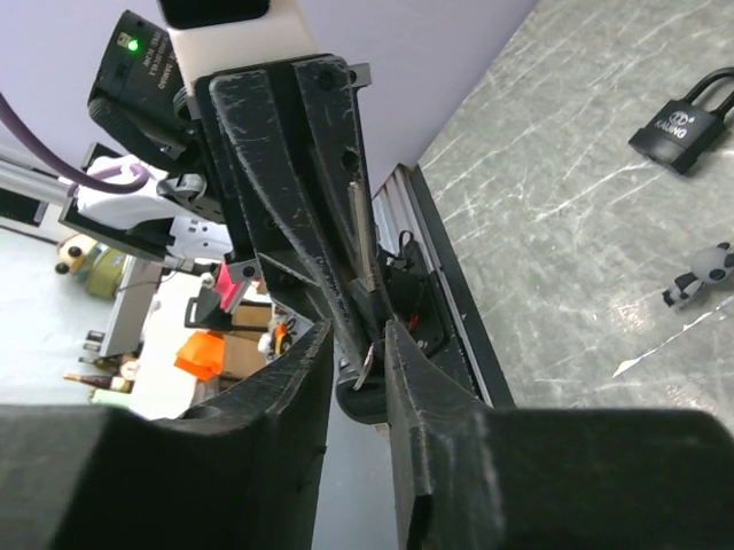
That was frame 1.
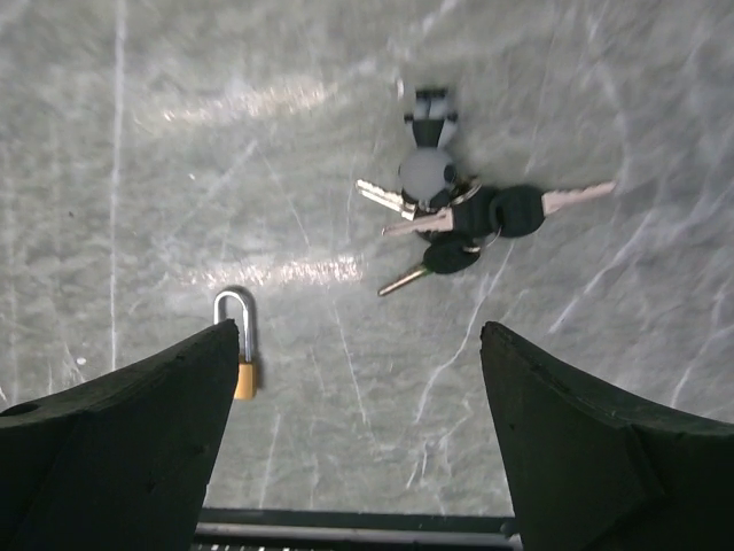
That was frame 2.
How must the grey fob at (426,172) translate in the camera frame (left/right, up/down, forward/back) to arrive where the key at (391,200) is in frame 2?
left by 0.016 m / down by 0.009 m / forward by 0.027 m
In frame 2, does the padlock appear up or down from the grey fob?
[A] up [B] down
[B]
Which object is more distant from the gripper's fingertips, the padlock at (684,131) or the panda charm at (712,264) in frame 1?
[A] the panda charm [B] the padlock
[B]
